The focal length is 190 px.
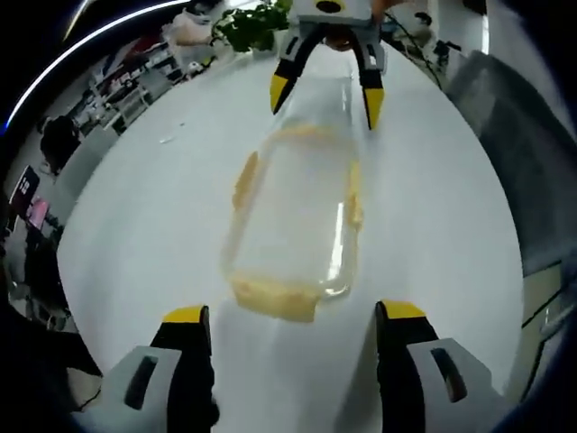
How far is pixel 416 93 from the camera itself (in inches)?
10.53

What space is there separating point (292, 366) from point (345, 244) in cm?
10.4

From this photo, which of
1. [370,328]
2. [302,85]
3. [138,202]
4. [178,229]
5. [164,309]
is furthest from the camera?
[302,85]

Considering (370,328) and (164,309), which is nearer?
(370,328)

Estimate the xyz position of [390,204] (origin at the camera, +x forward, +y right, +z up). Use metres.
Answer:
(0.159, 0.089, 0.012)

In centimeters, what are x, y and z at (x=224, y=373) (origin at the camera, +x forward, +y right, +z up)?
(10.8, -5.5, -12.5)

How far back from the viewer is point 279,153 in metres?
0.21

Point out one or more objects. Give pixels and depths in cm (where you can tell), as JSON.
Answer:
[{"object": "white worktop", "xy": [144, 225], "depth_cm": 20.3}, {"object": "green plant", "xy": [249, 27]}, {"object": "clear container", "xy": [293, 216]}, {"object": "yellow end latch", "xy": [275, 299], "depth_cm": 13.5}]

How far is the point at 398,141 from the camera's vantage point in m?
0.20

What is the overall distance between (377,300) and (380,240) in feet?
0.16

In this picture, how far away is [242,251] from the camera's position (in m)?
0.16

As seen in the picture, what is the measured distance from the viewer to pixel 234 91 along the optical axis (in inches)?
14.86

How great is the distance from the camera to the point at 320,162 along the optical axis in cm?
19.7

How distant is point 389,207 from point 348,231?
46 mm

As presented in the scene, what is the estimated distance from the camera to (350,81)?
12.26 inches

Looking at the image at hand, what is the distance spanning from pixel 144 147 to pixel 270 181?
0.40 metres

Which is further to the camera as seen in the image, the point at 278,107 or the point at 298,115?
the point at 298,115

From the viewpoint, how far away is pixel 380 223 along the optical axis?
5.99 inches
